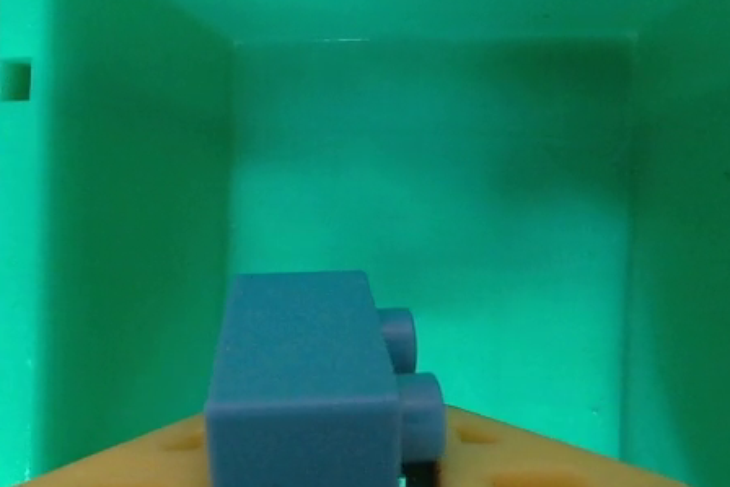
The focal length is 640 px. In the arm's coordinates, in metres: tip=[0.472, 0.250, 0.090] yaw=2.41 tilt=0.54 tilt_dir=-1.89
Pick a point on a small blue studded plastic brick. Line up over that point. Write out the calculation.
Small blue studded plastic brick: at (299, 429)
Spot straight below the gripper: (330, 435)
Gap right in the image ≈ 0.005 m, after correcting for the viewing angle (in raw pixels, the point is left of the landing spot)
Gap up in the image ≈ 0.011 m
Image right, in the arm's axes = (cos(yaw), sin(yaw)) = (cos(2.41), sin(2.41)) = (-0.744, 0.668)
Image up, in the arm's axes = (-sin(yaw), cos(yaw)) = (-0.668, -0.744)
Move = gap right * image right + gap up * image up = 0.005 * (-0.744, 0.668) + 0.011 * (-0.668, -0.744) = (-0.011, -0.005) m
Goal = tip + move = (0.472, 0.250) + (-0.011, -0.005) = (0.461, 0.245) m
Length of the move = sqrt((-0.011)^2 + (-0.005)^2) = 0.012 m
Lined up before the move (within 0.02 m)? 0.012 < 0.02, so yes
